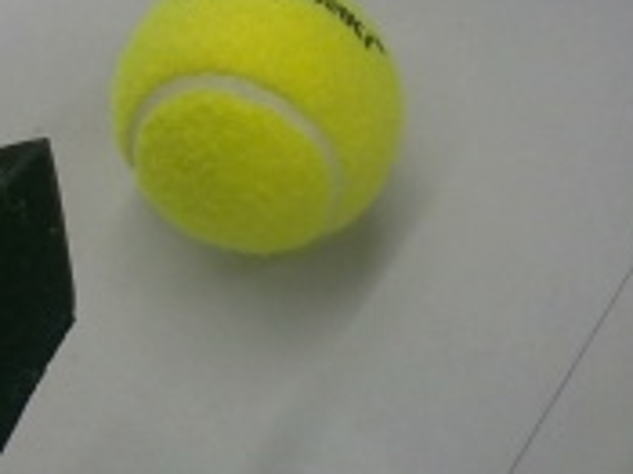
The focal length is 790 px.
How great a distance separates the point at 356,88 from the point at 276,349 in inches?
2.68

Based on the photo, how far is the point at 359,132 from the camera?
0.545 feet

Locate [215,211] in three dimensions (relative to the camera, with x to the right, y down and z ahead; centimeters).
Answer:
(-2.1, -0.5, 17.0)

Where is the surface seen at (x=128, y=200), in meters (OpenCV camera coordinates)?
(-0.050, -0.010, 0.211)

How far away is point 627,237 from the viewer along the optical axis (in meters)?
0.215

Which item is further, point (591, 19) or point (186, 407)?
point (591, 19)

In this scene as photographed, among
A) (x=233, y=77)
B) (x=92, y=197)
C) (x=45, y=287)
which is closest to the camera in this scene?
(x=45, y=287)

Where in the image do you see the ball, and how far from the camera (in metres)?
(258,103), 0.156 metres

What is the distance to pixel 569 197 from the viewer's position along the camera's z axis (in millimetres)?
220

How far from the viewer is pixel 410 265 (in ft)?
0.677

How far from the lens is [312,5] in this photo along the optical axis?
0.164 m

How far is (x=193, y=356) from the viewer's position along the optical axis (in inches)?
7.54

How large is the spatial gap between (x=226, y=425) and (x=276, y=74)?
0.270ft

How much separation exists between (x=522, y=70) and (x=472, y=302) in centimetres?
8.1

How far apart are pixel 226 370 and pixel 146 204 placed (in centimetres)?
5.1

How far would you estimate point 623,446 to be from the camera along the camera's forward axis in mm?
187

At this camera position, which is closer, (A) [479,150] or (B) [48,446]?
(B) [48,446]

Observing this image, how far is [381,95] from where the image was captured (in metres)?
0.171
